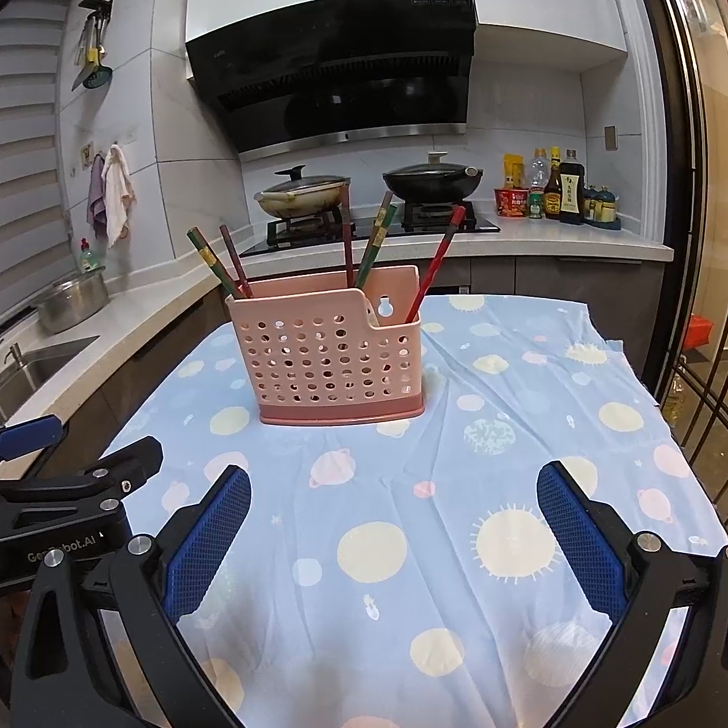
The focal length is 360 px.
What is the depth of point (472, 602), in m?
0.197
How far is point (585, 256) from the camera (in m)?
0.818
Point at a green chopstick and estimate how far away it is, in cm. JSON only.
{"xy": [195, 236], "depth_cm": 25.8}
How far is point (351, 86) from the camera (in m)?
0.934
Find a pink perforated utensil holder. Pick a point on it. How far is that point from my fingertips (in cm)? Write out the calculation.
Where the fingertips would meet: pixel (397, 468), depth ≈ 12.9 cm
Pink perforated utensil holder: pixel (317, 358), depth ≈ 33.4 cm
Forward = object depth - fingertip depth = 33.4 - 12.9 = 20.5 cm
Right of the fingertips ≈ -7.4 cm
Down from the fingertips ≈ -4.8 cm
Straight-line distance = √(forward² + right² + down²) = √(20.5² + (-7.4)² + (-4.8)²) = 22.3 cm
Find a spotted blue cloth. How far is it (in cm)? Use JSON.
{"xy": [393, 584], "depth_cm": 21.6}
